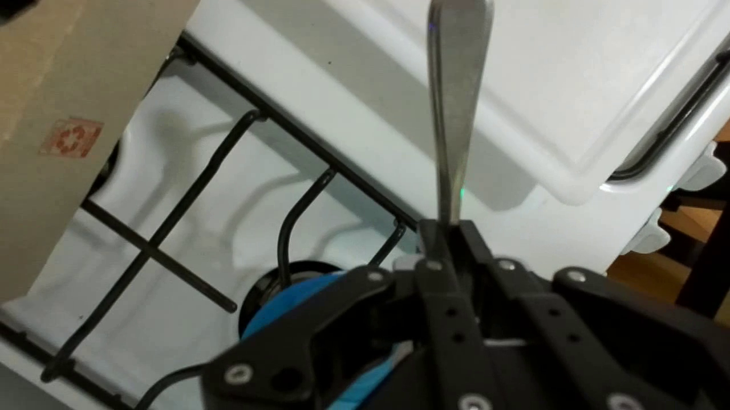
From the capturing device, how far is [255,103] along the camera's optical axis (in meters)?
0.28

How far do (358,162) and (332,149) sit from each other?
20 mm

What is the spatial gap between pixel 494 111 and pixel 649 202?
145 mm

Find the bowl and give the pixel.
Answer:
(291,299)

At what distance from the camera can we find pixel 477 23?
132 mm

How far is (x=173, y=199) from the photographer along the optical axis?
0.30 metres

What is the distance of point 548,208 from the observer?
0.29 meters

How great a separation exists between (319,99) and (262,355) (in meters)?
0.21

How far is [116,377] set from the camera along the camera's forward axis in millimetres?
311

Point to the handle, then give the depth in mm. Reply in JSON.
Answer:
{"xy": [459, 74], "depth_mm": 138}

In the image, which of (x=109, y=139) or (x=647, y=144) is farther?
(x=647, y=144)

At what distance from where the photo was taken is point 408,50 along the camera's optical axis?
0.24 m

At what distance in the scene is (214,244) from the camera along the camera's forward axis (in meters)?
0.31

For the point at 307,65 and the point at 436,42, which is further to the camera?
the point at 307,65

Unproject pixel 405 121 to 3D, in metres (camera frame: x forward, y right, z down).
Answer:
(0.281, 0.025, -0.058)

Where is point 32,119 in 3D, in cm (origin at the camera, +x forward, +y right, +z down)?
(17.7, -14.2, -3.7)

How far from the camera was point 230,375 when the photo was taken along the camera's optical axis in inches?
3.29

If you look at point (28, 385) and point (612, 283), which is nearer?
point (612, 283)

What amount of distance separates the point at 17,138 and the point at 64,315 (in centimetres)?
18.7
